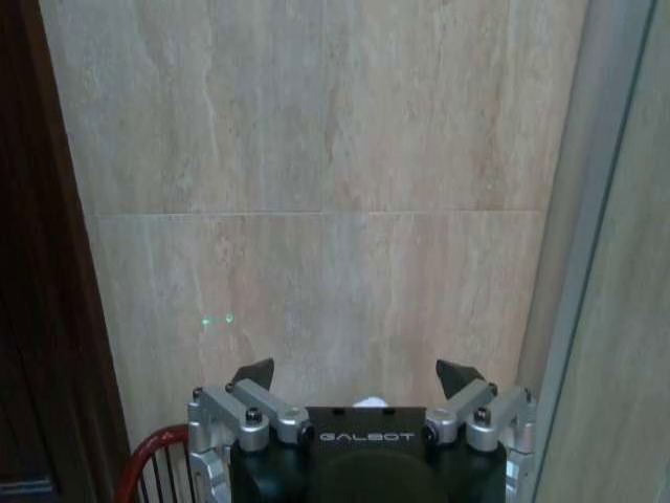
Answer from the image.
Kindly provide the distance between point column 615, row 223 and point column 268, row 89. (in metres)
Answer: ~0.38 metres.
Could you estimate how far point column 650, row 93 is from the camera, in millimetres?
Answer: ~323 millimetres.
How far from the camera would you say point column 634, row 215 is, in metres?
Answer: ~0.37 metres.
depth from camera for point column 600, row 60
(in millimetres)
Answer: ~305 millimetres.
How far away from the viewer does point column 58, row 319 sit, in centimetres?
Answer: ~35 centimetres.
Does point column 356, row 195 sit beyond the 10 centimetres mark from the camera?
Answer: Yes.
